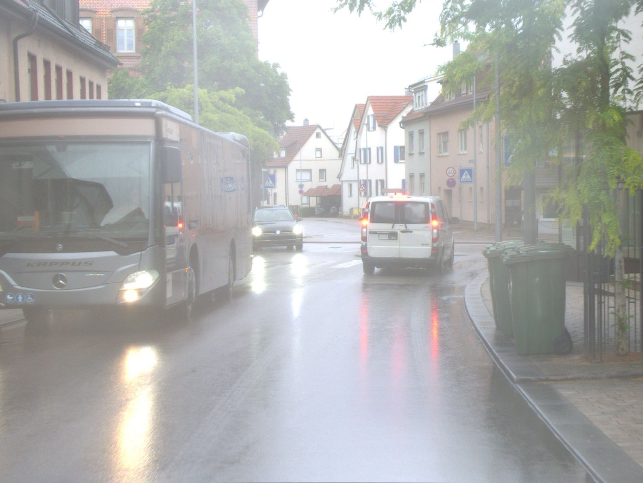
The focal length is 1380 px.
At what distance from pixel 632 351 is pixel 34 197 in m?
7.87

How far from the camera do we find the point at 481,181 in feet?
234

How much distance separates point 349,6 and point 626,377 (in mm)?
4319

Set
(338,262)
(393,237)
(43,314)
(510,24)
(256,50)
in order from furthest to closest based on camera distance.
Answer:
(256,50), (338,262), (393,237), (43,314), (510,24)

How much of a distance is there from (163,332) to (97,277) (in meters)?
1.10

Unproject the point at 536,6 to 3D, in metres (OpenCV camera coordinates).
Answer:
(2.03, -2.20, 12.96)

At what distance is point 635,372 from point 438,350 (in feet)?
60.7

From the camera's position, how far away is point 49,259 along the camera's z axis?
1725 centimetres

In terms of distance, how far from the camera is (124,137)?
17.5 metres

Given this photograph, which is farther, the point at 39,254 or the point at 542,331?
the point at 39,254

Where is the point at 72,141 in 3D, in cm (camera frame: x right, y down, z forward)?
(-314, -125, 1740)

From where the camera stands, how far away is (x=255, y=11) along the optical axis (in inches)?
2528

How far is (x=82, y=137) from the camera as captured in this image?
17521mm

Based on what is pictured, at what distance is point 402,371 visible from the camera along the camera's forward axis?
31.3m

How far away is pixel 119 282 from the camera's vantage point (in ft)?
56.3

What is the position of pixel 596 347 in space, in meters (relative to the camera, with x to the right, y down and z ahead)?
(2.68, 1.02, 13.40)

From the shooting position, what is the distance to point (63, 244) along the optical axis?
56.5ft

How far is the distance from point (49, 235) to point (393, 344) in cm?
1492

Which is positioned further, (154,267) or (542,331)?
(154,267)

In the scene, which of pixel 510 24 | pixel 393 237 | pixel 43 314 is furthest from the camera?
pixel 393 237

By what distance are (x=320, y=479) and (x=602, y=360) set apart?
19.3ft

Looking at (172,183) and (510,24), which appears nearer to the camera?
(510,24)

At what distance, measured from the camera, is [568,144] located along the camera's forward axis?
42.3ft
